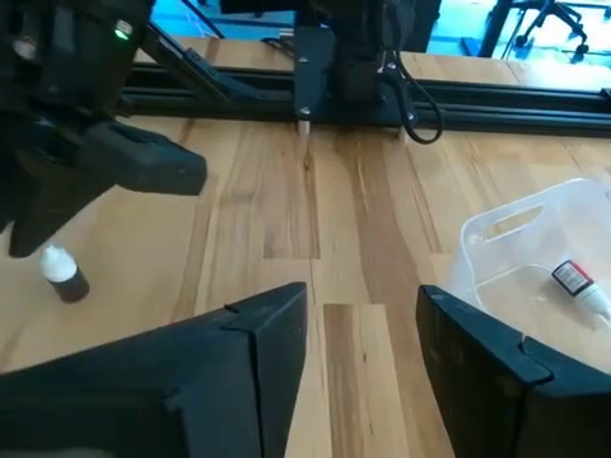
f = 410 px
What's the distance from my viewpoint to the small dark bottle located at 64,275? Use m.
I'd say 0.268 m.
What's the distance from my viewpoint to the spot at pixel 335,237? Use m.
I'd say 0.332 m.
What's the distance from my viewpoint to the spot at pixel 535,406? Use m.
I'd say 0.054 m.
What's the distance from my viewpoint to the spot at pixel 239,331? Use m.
I'd say 0.069 m.
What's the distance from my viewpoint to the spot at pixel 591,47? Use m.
I'd say 2.669 m.
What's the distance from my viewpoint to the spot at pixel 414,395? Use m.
I'd say 0.249 m.
